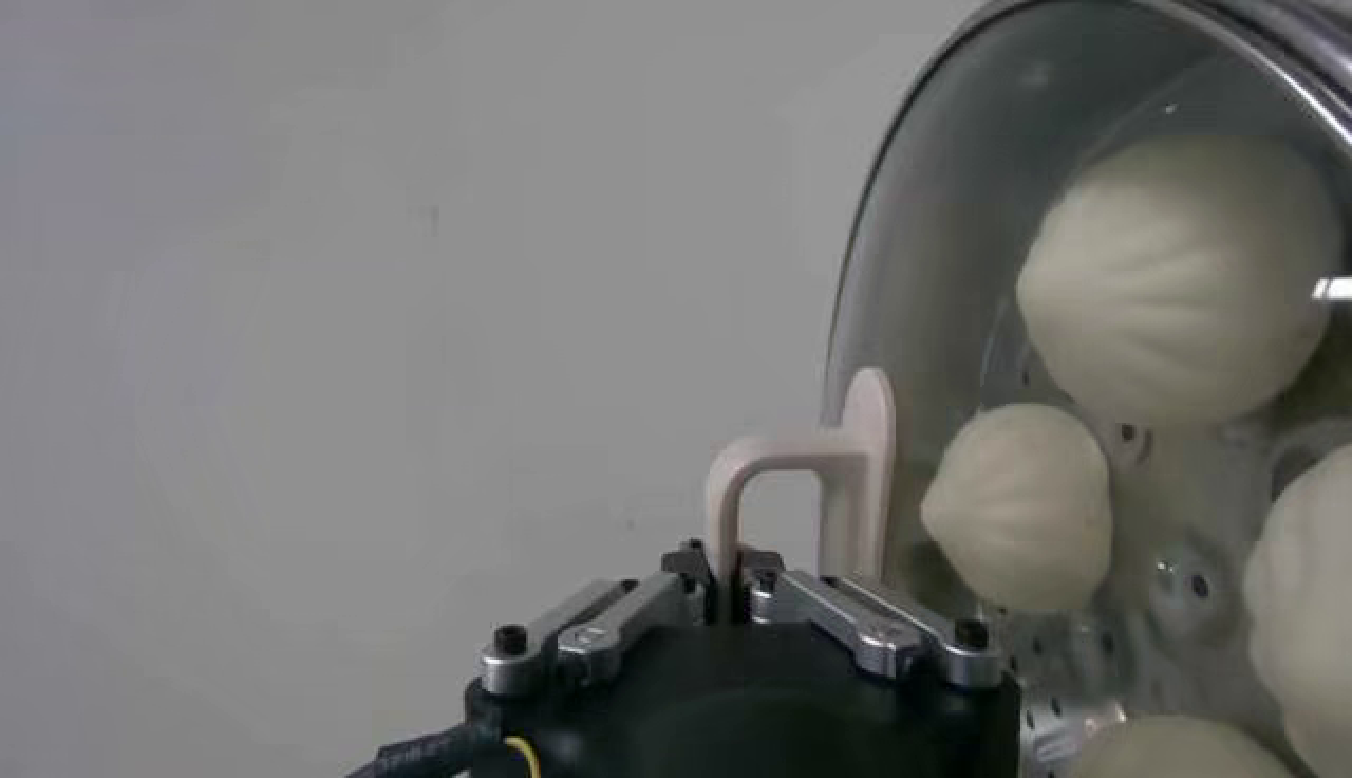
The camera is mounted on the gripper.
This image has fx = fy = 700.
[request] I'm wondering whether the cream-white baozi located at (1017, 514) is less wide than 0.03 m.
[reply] No
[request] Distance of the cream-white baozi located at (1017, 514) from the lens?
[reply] I'd estimate 23.3 cm.
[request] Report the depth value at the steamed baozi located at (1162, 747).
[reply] 17.4 cm from the camera.
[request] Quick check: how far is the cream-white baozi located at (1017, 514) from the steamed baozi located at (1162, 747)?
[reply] My estimate is 7.7 cm.
